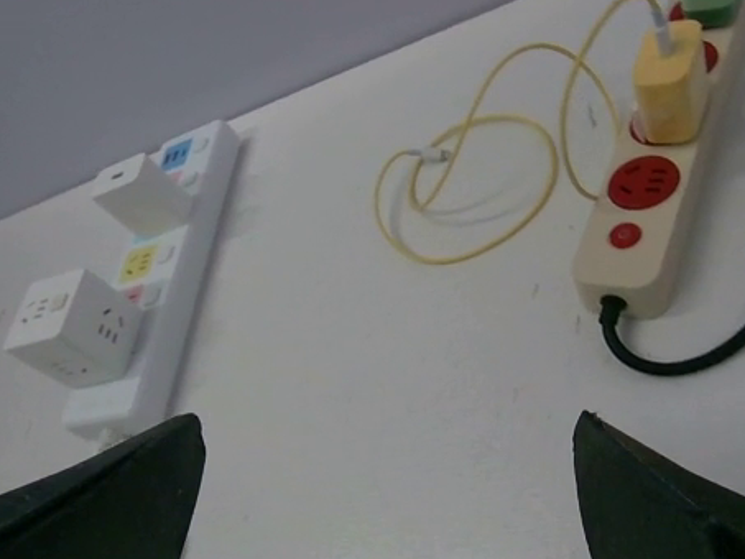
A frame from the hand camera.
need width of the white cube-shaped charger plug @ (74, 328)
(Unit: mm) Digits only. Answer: 82
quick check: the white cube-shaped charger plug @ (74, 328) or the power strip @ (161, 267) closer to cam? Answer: white cube-shaped charger plug
